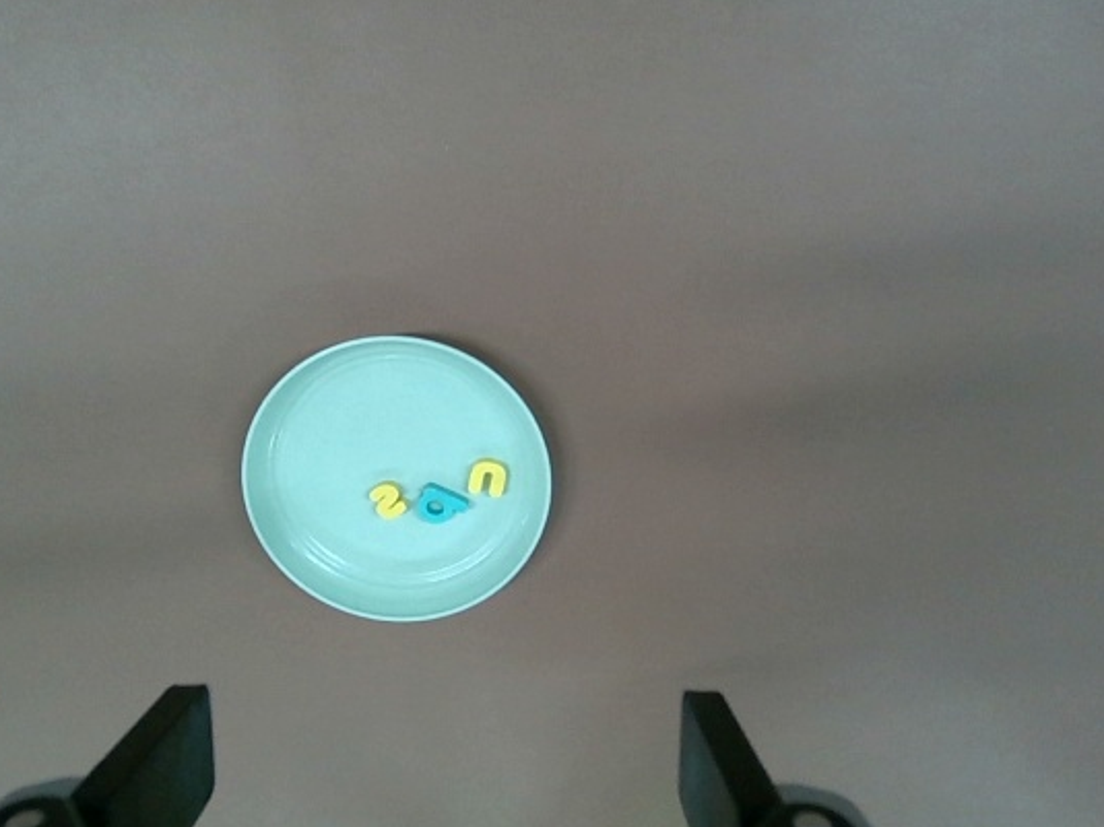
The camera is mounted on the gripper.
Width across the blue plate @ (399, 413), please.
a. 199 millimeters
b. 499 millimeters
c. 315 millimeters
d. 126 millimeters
a
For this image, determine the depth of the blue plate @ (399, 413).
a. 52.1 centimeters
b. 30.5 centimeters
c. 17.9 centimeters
a
